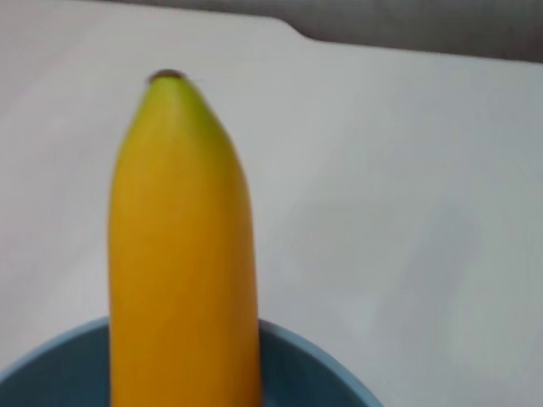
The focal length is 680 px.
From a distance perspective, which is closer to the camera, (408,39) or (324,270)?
(324,270)

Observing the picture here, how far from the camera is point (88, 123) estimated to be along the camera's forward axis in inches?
20.02

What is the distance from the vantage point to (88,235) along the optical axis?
0.42 metres

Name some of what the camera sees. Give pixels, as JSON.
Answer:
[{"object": "banana", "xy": [183, 282]}]

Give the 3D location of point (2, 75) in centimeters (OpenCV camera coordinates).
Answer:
(-23.1, -11.0, 59.1)

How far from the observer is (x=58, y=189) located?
18.13 inches

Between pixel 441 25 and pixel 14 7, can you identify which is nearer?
pixel 441 25

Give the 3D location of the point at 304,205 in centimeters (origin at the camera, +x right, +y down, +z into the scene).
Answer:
(1.9, 0.1, 39.6)

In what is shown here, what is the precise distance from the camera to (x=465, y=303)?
0.33 metres

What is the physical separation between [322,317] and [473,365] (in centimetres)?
7.4

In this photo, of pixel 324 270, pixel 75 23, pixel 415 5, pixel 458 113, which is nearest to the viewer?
pixel 324 270

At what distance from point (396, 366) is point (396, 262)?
0.06 m

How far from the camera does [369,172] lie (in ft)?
1.32

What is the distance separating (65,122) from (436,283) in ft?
1.02

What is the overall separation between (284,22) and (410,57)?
0.13 m

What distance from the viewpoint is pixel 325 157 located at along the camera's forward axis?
0.42 meters

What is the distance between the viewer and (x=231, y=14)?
57.1 cm

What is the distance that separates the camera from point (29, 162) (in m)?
0.49
